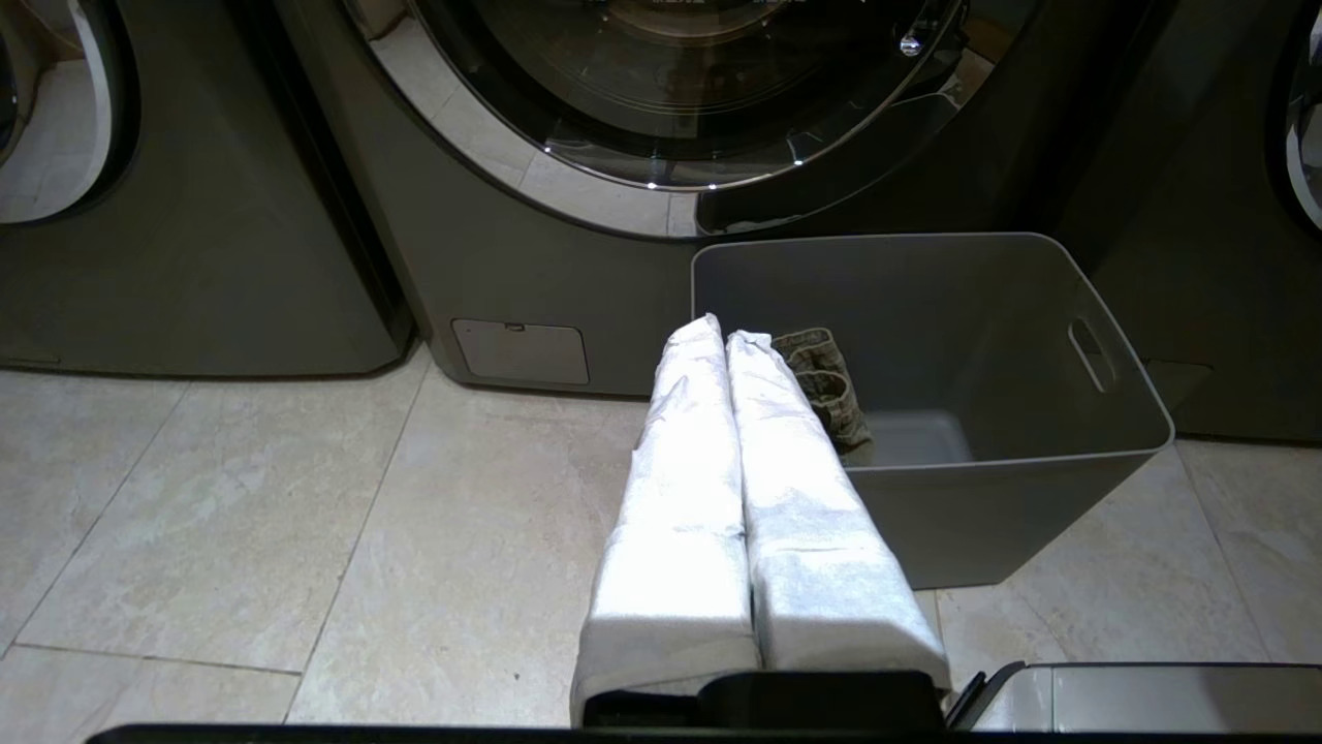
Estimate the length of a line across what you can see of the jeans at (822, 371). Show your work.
True size ≈ 13.8 cm
Endpoints: (798, 331), (865, 443)
Size in pixels = √((865 − 798)² + (443 − 331)²) = 131 px
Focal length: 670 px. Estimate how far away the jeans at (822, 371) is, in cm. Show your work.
Distance = focal length × true size / size in pixels = 670 × 13.8 / 131 = 70.6 cm
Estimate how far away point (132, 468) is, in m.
0.829
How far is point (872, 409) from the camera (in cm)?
83.8
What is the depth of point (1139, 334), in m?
0.698
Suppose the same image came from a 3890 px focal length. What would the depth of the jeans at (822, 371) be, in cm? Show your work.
Distance = focal length × true size / size in pixels = 3890 × 13.8 / 131 = 409.8 cm
